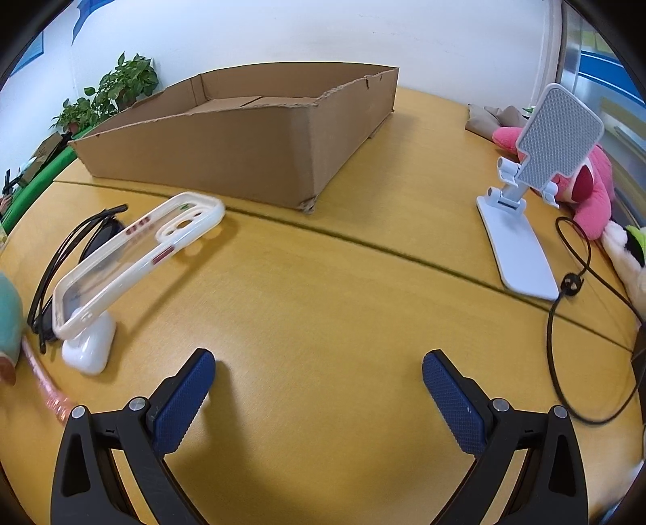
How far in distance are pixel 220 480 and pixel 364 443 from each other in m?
0.066

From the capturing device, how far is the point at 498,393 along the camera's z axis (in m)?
0.093

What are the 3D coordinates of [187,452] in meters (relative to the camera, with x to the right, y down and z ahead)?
(-0.060, 0.079, 0.080)

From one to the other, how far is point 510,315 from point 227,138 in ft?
0.677

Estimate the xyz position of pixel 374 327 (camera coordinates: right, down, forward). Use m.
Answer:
(0.027, 0.024, 0.120)

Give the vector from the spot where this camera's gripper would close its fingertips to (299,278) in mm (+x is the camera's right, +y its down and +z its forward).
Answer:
(-12, -37, 8)

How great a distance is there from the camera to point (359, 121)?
0.641 ft

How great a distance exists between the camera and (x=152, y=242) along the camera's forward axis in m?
0.154

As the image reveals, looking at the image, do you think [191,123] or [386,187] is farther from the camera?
[386,187]

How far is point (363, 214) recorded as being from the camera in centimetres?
17.0

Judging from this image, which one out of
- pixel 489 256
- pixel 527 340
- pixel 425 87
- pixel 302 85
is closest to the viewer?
pixel 527 340

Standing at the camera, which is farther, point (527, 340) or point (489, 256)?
point (489, 256)

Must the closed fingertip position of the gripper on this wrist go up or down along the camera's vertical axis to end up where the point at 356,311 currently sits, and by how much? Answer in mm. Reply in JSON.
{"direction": "up", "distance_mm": 20}

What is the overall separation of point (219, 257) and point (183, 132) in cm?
9.4

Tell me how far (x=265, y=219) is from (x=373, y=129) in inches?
7.79

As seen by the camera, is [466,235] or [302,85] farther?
[302,85]

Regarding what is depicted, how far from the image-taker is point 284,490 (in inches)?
2.92

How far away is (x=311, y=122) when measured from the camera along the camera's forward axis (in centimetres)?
11.5

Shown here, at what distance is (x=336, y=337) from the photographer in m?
0.117

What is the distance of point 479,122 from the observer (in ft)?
1.057

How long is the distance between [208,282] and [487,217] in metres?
0.211

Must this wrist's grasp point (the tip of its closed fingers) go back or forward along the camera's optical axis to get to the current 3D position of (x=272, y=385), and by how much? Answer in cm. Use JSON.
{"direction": "back", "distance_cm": 2.6}

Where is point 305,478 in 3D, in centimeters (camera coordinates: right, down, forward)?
(-0.6, 8.2, 7.8)

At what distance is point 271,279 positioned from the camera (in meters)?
0.137

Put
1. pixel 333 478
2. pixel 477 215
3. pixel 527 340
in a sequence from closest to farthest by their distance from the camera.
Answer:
pixel 333 478 → pixel 527 340 → pixel 477 215

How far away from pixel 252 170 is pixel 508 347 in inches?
7.56

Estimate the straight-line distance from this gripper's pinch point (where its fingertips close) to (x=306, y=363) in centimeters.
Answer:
2.1
